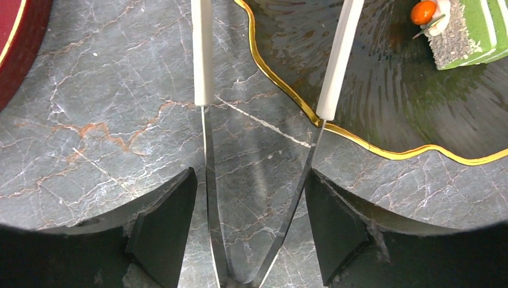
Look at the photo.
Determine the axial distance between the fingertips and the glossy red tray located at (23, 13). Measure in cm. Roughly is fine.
5cm.
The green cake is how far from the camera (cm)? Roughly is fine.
14cm.
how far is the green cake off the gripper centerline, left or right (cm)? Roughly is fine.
12cm right.
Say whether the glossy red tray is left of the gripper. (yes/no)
Yes.
